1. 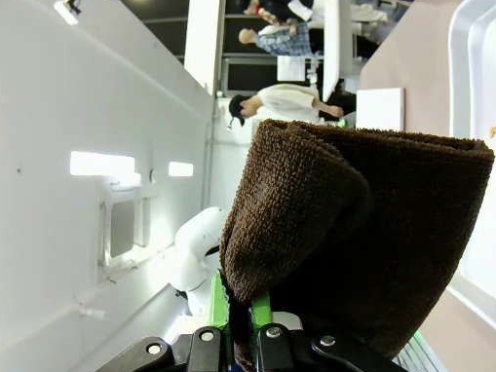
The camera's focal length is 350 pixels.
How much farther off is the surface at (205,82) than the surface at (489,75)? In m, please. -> 5.59
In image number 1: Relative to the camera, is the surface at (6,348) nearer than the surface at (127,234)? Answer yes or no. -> yes
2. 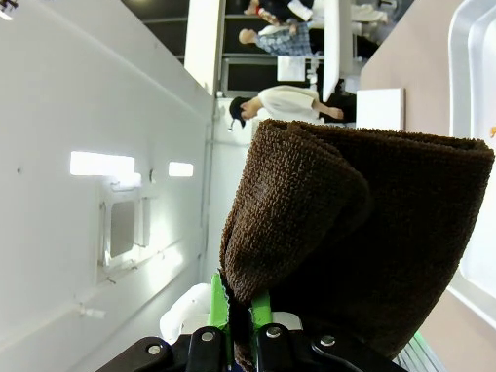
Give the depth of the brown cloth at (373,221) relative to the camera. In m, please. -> 0.12
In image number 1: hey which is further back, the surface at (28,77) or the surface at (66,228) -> surface at (66,228)
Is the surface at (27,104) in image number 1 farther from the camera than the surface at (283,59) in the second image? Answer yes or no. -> no
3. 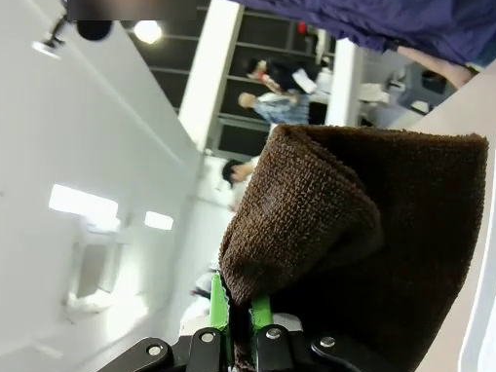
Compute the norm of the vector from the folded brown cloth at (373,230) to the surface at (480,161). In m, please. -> 0.05
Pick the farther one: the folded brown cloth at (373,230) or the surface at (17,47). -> surface at (17,47)
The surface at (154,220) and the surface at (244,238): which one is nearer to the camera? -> surface at (244,238)
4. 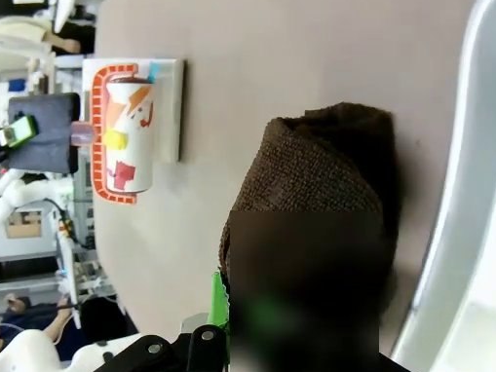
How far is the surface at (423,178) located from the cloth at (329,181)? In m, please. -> 0.06
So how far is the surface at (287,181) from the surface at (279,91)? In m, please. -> 0.13
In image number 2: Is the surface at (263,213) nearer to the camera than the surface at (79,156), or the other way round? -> surface at (263,213)
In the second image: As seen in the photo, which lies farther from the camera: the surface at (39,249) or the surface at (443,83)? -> surface at (39,249)
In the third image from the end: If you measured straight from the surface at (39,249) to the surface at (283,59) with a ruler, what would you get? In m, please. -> 4.11
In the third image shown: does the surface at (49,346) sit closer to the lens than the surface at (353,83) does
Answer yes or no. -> no
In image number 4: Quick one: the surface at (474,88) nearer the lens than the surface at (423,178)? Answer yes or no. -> yes
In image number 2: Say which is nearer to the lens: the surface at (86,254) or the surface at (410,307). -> surface at (410,307)
